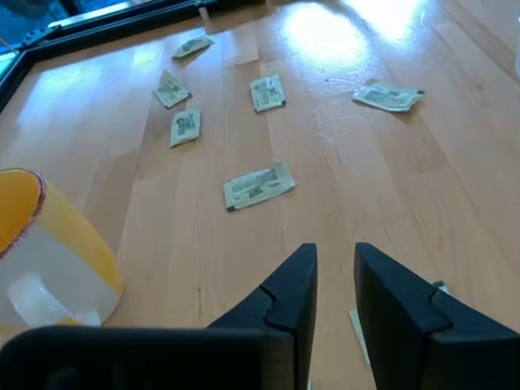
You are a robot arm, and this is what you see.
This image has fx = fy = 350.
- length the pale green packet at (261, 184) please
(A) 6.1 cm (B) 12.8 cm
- A
